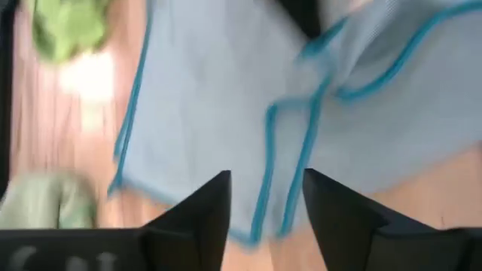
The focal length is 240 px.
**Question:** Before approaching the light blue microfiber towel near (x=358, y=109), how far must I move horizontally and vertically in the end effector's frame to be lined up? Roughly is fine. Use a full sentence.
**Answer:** To line the gripper up with the light blue microfiber towel near (x=358, y=109) in its own frame, it should move 0.06 meters right and 0.02 meters up.

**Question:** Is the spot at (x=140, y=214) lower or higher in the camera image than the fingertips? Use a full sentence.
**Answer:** The spot at (x=140, y=214) is lower in the camera image.

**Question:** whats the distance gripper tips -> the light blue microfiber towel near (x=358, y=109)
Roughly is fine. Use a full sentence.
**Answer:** The distance separating the light blue microfiber towel near (x=358, y=109) from the fingertips is 0.08 meters.

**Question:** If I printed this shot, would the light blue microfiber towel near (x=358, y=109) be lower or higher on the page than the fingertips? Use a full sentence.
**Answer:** The light blue microfiber towel near (x=358, y=109) is higher in the shot.

